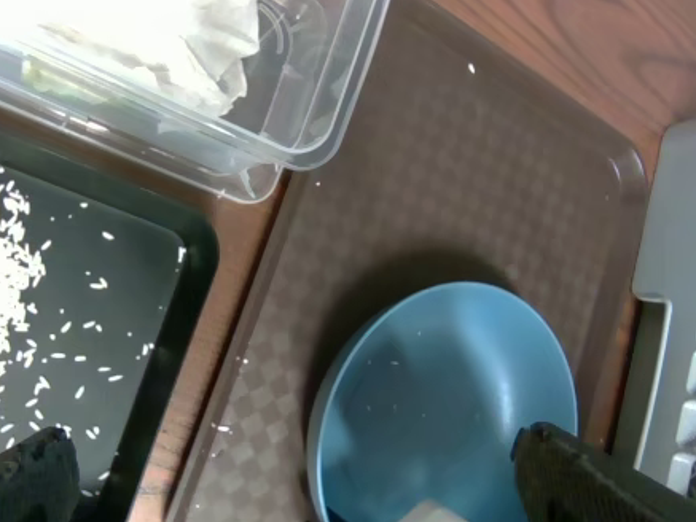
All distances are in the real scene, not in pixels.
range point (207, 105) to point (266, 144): 8.2 centimeters
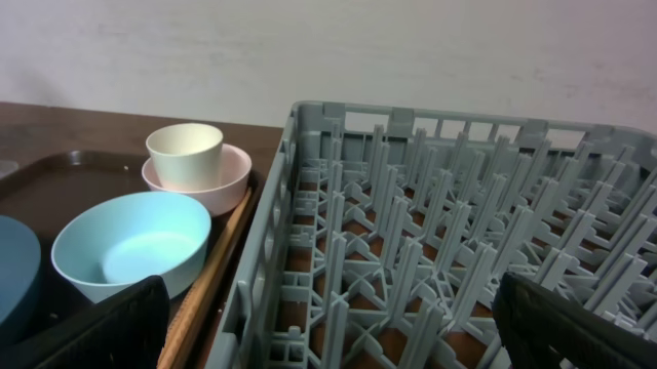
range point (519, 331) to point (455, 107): 53.0 centimeters
